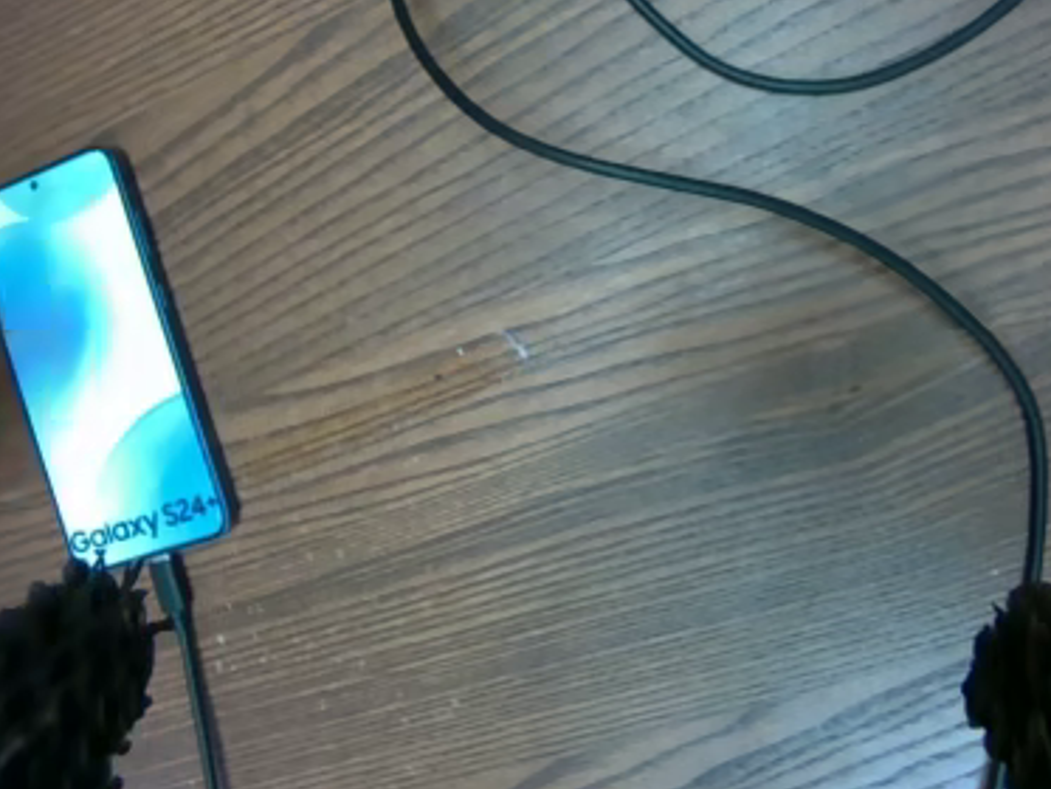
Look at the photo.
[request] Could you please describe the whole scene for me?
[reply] A phone with a bright blue and white screen lies at the left on a brownish-grey wood-grain surface, with a cable at its lower end. Dark cable also curves across the top and right of the view. Dark, rough-edged shapes, probably the gripper's fingers, show at the two lower corners.
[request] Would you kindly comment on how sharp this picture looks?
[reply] The image is rather soft and slightly blurry, with fine detail smeared.
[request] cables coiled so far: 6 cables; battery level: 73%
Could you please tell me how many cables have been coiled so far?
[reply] 6 cables
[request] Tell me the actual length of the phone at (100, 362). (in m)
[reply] 0.156 m
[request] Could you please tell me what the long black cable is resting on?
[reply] The black cable is lying on a wooden surface with a visible grain.
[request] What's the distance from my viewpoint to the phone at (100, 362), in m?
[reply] 0.355 m
